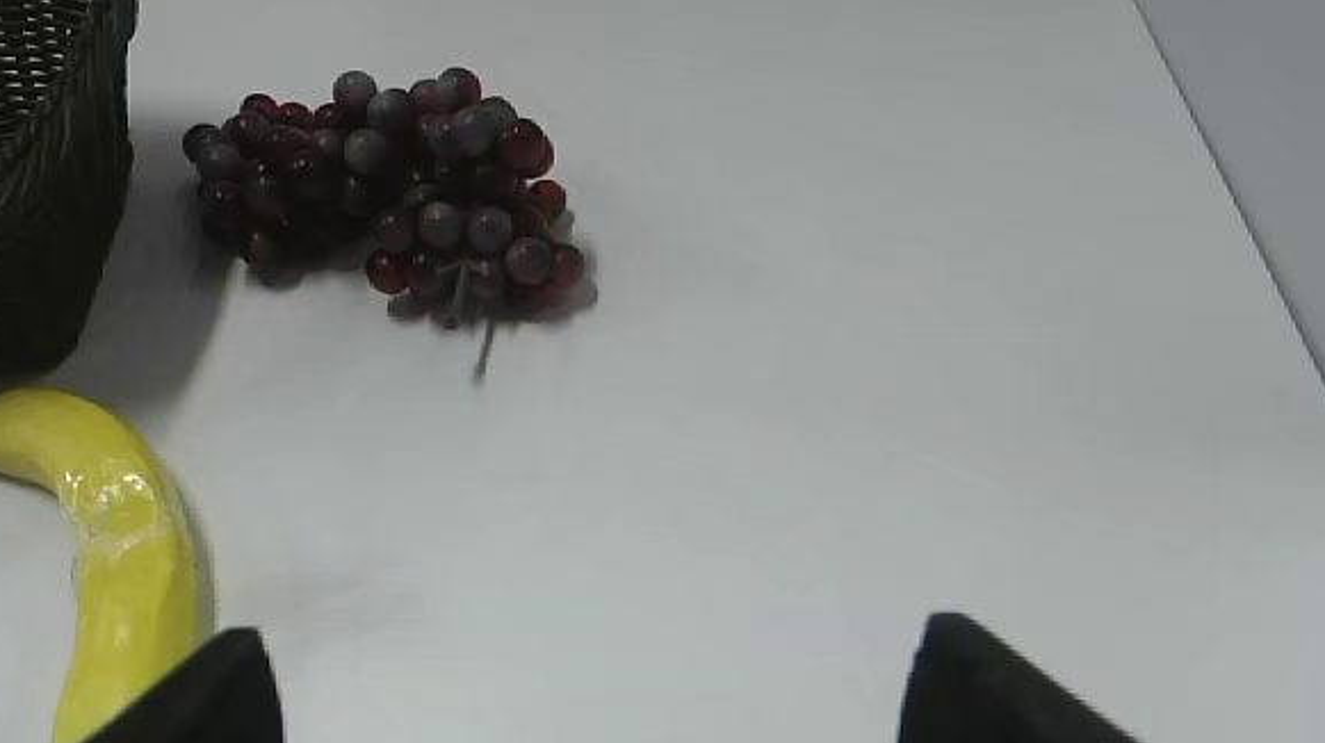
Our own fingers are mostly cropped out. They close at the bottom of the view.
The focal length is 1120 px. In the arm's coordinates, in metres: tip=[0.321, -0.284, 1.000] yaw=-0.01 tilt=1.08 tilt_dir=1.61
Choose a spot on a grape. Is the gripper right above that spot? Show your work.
Grape: at (395, 197)
Where the gripper would land: below the image
Error right in the image ~ -0.092 m
Error up in the image ~ 0.315 m
Image right, in the arm's axes = (cos(yaw), sin(yaw)) = (cos(-0.01), sin(-0.01)) = (1.000, -0.010)
Image up, in the arm's axes = (-sin(yaw), cos(yaw)) = (0.010, 1.000)
Move = error right * image right + error up * image up = -0.092 * (1.000, -0.010) + 0.315 * (0.010, 1.000) = (-0.089, 0.316) m
Goal = tip + move = (0.321, -0.284) + (-0.089, 0.316) = (0.232, 0.032) m
Length of the move = sqrt((-0.089)**2 + 0.316**2) = 0.328 m
Lined up (within 0.02 m)? 0.328 >= 0.02, so no
